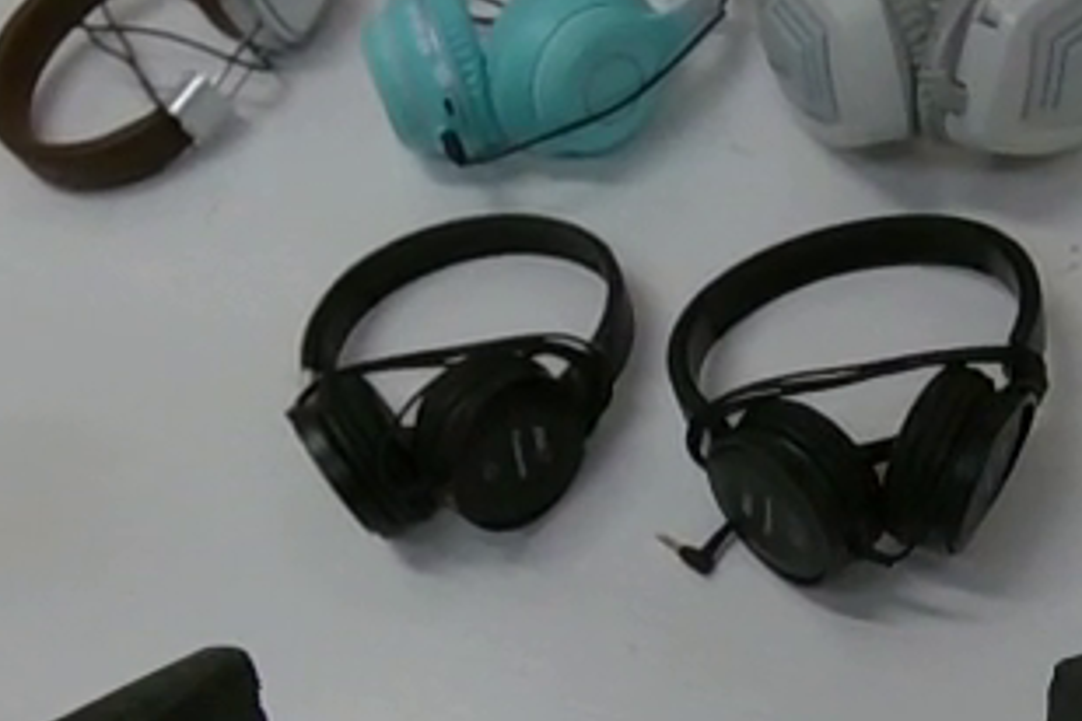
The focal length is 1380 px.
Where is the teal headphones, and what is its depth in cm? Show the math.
Location: (565, 71)
Edges: (364, 31), (724, 7)
Apparent size = sqrt((724 - 364)^2 + (31 - 7)^2) = 361 px
Actual size ≈ 17.0 cm
Depth = focal length * actual size / apparent size = 1380 * 17.0 / 361 = 65.0 cm
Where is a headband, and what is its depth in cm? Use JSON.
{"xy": [891, 239], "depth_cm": 58.1}
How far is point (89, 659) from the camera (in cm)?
58.4
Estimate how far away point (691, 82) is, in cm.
67.6
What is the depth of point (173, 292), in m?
0.685
